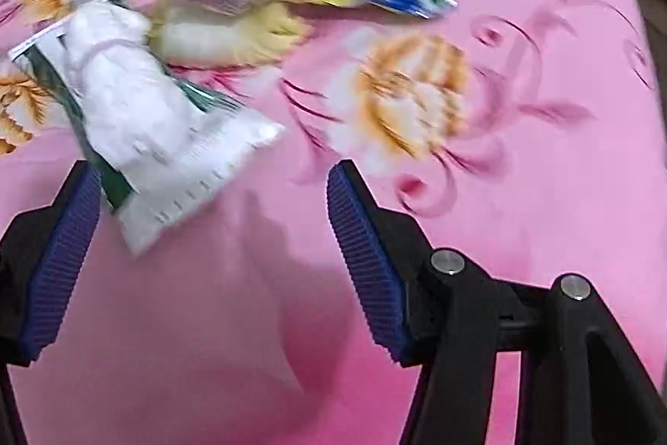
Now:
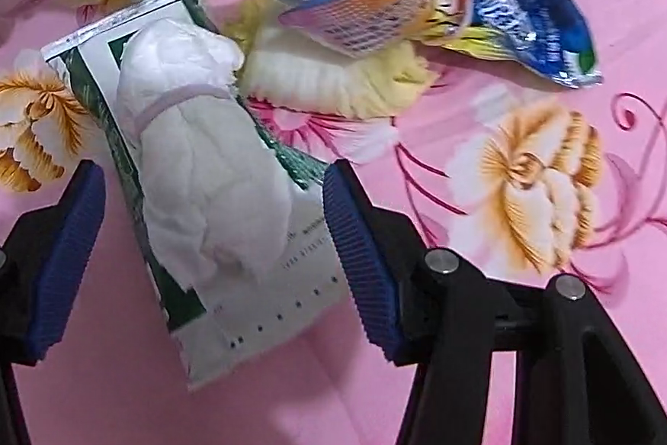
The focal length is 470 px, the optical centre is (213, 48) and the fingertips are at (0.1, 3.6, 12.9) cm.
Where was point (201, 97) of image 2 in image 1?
[119, 46]
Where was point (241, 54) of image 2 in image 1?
[150, 25]
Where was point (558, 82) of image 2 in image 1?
[412, 14]
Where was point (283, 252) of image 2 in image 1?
[188, 146]
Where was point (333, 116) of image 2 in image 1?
[230, 67]
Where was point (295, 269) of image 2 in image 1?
[199, 159]
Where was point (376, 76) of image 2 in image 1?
[254, 30]
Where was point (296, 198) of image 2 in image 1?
[197, 115]
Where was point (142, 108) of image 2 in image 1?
[79, 61]
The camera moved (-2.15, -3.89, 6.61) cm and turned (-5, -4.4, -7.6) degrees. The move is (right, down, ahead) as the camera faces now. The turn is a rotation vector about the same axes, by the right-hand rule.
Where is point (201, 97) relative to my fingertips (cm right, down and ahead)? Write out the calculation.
Match in image 1: (119, 46)
Lens distortion: small
Corrected for the turn = (119, 46) rotated by (5, 4.4, 7.6) degrees = (159, -5)
Shift in y = -5 - 97 = -102 px
Pixels from centre = -5 - 48 = -53 px
Depth = (focal length * move down - pixels from centre * move ahead) / shift = (470 * (-3.89) - (-53) * 6.61) / (-102) = (-1828.3 - (-350.33)) / (-102) = -1477.97 / (-102) = 14.5 cm
Right of the camera = (x - centre x) * depth / focal length = (201 - 213) * 14.5 / 470 = -0.4 cm
Down from the camera = (y - centre y) * depth / focal length = (97 - 48) * 14.5 / 470 = 1.5 cm
Offset = (right, down, depth) - fingertips = (-0.4, 1.5, 14.5) - (0.1, 3.6, 12.9) = (-0.5, -2.1, 1.6) cm
If I closed now, would that point be between the fingertips? no
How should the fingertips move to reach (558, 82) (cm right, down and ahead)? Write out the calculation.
Match in image 1: (412, 14)
Lens distortion: too large to triangulate
Depth ≈ 17.1 cm
Right of the camera ≈ 15.7 cm
Down from the camera ≈ 1.5 cm
Offset = (right, down, depth) - fingertips = (15.7, 1.5, 17.1) - (0.1, 3.6, 12.9) = (15.6, -2.1, 4.2) cm
If I closed now, would that point be between the fingertips? no
